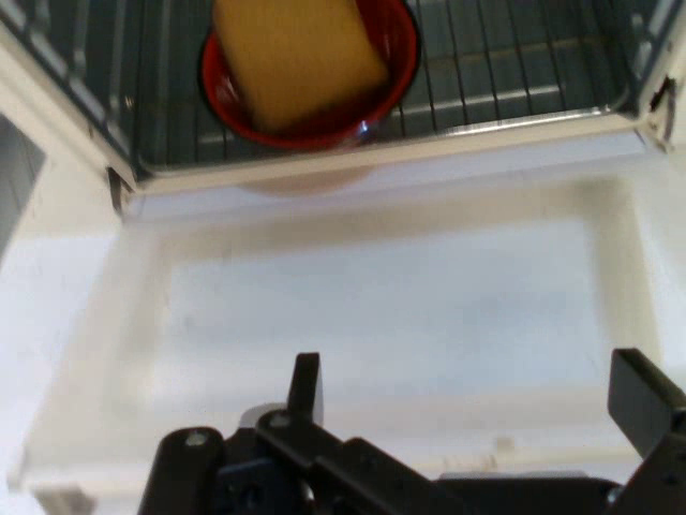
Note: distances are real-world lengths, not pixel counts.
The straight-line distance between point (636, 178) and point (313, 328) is 10.5 inches.
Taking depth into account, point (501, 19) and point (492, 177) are 5.6 inches apart.
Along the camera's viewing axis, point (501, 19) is 21.0 inches out.
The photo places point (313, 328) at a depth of 19.3 inches.
